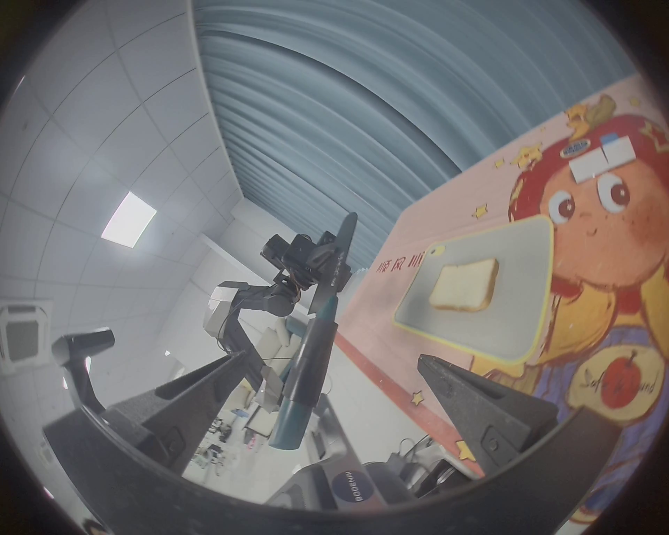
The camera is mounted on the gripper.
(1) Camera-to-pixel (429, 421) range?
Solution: Approx. 0.14 metres
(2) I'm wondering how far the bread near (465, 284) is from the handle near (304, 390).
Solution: Approx. 0.24 metres
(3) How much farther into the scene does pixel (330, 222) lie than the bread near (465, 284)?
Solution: Approx. 2.07 metres
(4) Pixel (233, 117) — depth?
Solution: Approx. 1.31 metres
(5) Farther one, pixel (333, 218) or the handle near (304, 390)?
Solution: Pixel (333, 218)
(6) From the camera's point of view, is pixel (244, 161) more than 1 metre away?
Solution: Yes
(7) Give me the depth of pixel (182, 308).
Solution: Approx. 2.63 metres
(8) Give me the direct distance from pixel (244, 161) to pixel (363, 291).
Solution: Approx. 2.42 metres
